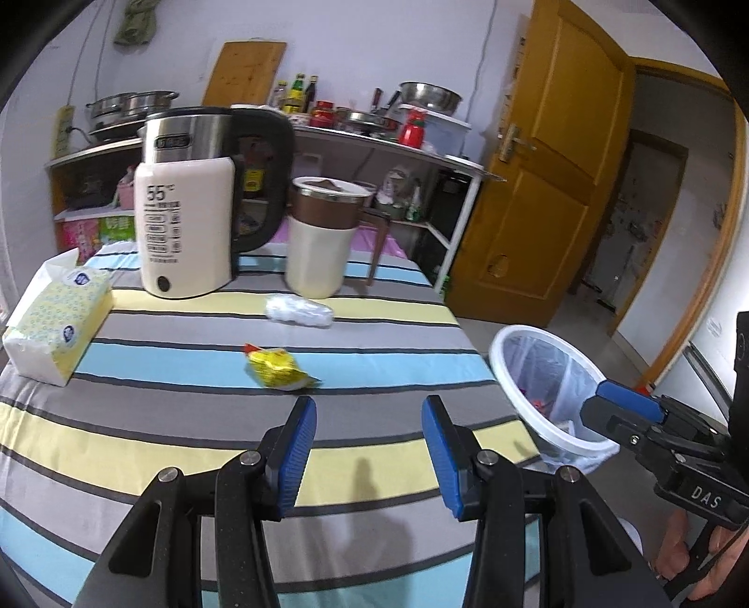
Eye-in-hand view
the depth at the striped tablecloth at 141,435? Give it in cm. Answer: 15.4
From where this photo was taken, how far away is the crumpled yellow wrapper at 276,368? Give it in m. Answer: 0.209
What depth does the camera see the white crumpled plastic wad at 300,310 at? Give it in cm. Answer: 29.4
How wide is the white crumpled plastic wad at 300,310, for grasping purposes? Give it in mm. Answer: 31
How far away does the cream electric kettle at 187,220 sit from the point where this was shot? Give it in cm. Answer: 24.4
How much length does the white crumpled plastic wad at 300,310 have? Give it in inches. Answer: 2.9
